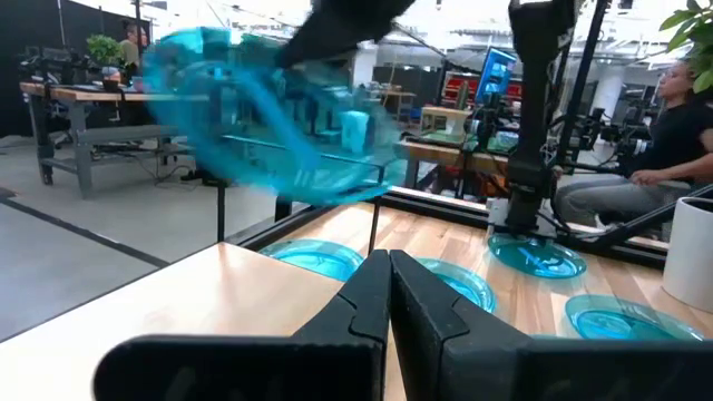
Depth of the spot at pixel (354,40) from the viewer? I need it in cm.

27.7 centimeters.

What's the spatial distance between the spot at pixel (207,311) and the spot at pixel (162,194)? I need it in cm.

356.9 centimeters.

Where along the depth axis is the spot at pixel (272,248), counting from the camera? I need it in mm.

559 millimeters.

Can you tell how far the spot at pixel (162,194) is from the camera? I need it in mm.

3437 millimeters.

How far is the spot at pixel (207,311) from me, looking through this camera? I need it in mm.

329 millimeters.

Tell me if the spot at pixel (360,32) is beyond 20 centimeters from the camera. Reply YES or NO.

YES.

